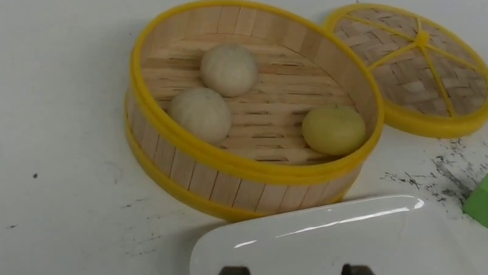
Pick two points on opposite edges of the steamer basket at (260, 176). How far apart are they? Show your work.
True span ≈ 21.3 cm
Opposite edges: (126, 94), (381, 131)
Span in the image = √((381 - 126)² + (131 - 94)²) = 258 px
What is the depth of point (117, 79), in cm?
51.8
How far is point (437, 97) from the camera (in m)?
0.607
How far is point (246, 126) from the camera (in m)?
0.481
